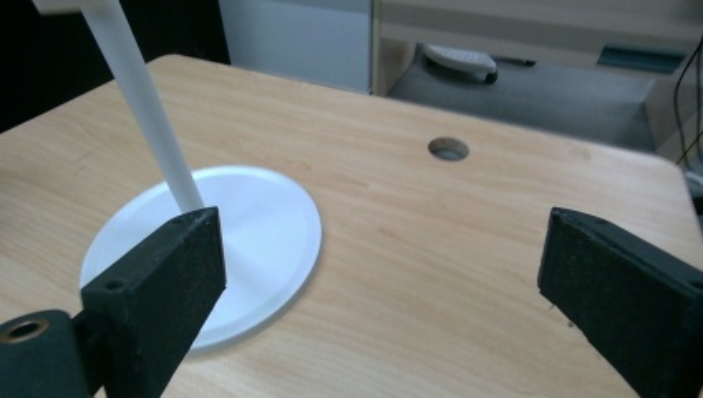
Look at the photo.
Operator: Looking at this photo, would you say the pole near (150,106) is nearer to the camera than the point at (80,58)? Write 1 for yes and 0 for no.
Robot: 1
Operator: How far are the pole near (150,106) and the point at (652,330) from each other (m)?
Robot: Approx. 0.261 meters.
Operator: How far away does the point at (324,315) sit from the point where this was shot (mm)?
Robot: Approx. 282 millimeters.
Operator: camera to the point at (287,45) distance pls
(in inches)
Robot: Approx. 63.6 inches.
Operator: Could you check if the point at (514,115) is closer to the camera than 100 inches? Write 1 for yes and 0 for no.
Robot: 1
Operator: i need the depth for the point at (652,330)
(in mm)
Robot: Approx. 65 millimeters.
